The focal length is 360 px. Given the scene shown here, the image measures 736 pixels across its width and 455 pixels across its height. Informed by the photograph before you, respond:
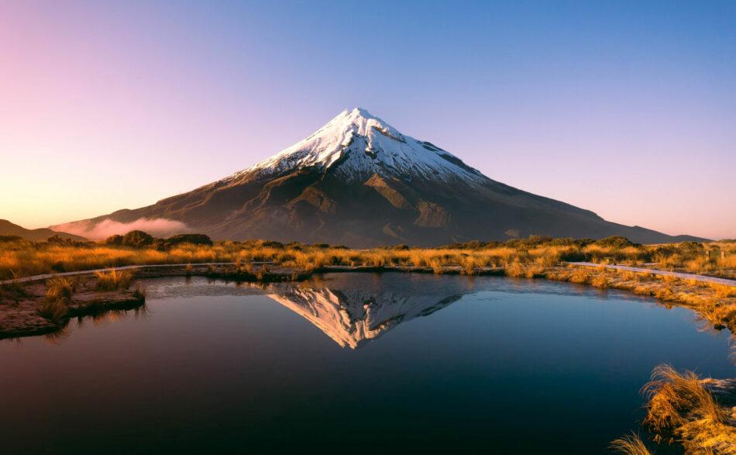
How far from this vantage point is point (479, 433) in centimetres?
395

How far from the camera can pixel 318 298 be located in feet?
38.2

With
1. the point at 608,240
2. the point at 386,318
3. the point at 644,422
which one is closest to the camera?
the point at 644,422

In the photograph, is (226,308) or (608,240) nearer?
(226,308)

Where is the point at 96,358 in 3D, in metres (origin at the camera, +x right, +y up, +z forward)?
(-4.66, -2.25, 6.09)

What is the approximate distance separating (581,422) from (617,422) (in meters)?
0.44

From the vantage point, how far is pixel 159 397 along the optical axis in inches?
185

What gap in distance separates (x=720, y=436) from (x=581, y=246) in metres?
29.4

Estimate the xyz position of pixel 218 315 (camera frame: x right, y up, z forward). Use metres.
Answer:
(-3.91, -2.30, 9.25)

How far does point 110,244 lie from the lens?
1196 inches

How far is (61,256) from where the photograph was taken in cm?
1803

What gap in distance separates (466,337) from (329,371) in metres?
3.25

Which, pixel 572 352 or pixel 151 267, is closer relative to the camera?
pixel 572 352

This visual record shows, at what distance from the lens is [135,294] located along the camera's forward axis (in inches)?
429

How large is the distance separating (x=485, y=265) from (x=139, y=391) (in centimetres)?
1980

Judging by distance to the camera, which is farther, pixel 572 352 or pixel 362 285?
pixel 362 285

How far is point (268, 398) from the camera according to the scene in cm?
468

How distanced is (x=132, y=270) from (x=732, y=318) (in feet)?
71.5

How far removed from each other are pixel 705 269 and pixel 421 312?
582 inches

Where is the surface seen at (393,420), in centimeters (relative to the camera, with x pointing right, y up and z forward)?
(31, -227, 418)

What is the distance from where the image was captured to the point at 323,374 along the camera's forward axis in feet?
18.0

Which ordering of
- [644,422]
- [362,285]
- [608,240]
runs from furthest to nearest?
[608,240], [362,285], [644,422]

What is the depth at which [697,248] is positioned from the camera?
25781 mm
